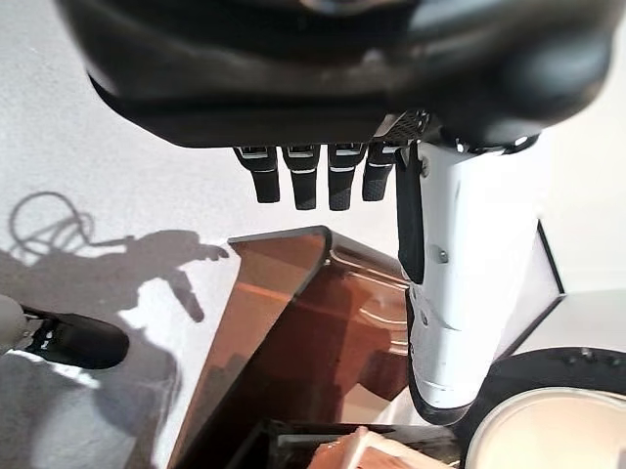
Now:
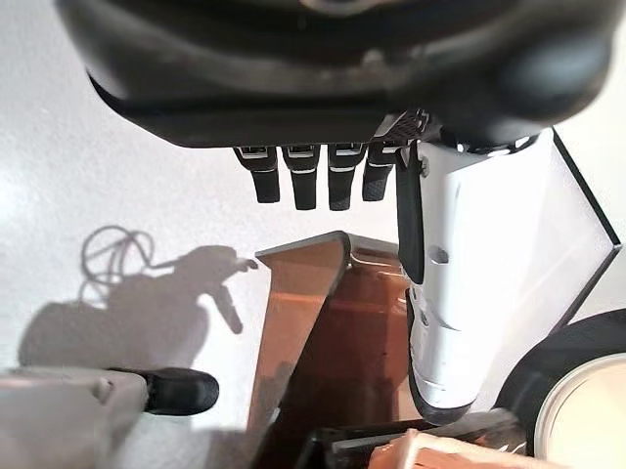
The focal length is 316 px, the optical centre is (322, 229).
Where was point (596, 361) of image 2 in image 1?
[531, 391]
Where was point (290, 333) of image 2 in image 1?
[247, 326]
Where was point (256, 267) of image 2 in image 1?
[227, 255]
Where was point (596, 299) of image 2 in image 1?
[537, 339]
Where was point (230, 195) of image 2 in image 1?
[211, 178]
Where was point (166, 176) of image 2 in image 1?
[149, 145]
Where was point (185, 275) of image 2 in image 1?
[150, 249]
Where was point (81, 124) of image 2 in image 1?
[68, 74]
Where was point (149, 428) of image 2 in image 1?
[82, 402]
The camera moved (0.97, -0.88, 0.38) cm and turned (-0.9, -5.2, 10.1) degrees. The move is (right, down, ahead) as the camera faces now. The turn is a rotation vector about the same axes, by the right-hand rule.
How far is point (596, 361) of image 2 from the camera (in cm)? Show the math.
Same point in image 1: (531, 391)
Lens distortion: small
With the camera's turn undone = (531, 391) rotated by (0.9, 5.2, -10.1) degrees = (600, 352)
Shift in y = 352 − 361 = -9 px, too small to triangulate
Estimated depth ≈ 35.5 cm
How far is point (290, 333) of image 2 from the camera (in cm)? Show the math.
Same point in image 1: (247, 326)
Lens distortion: small
With the camera's turn undone = (247, 326) rotated by (0.9, 5.2, -10.1) degrees = (294, 328)
Shift in y = 328 − 333 = -5 px, too small to triangulate
Estimated depth ≈ 61.3 cm
